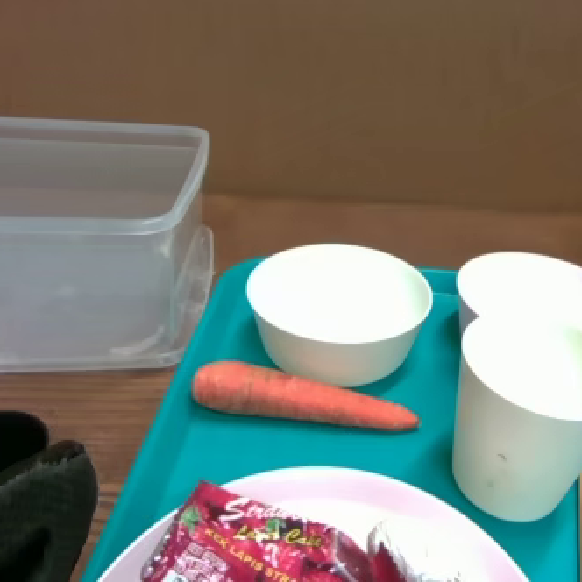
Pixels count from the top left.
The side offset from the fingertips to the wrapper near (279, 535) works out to 3.7 centimetres to the left.
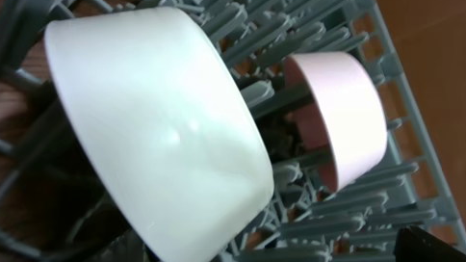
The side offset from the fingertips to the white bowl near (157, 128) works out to 3.2 centimetres to the left.
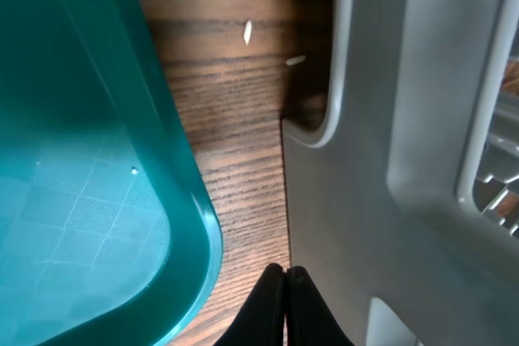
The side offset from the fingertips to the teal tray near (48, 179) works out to 6.9 centimetres to the left.
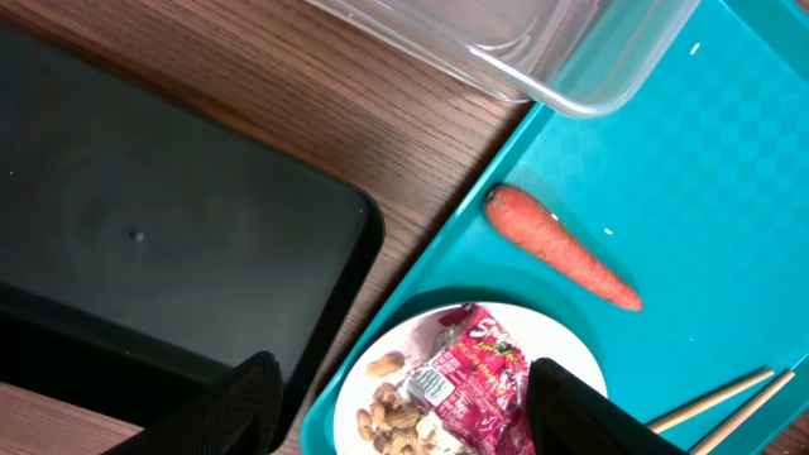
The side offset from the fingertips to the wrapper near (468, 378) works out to 4.1 centimetres to the right.
